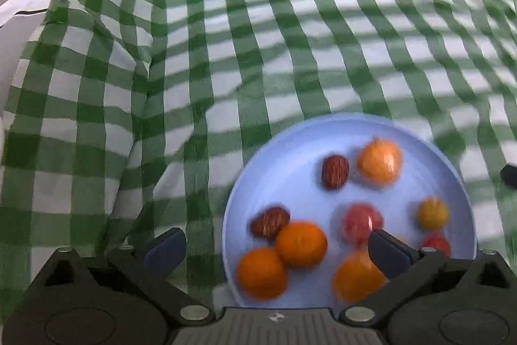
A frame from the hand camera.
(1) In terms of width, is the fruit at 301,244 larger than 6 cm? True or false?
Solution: false
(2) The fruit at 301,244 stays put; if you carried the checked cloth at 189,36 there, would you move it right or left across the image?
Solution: right
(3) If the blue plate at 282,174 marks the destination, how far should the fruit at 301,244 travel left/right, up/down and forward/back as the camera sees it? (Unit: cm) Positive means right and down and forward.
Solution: -1.2, -4.6, 4.5
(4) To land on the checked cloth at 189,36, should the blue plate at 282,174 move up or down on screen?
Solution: up
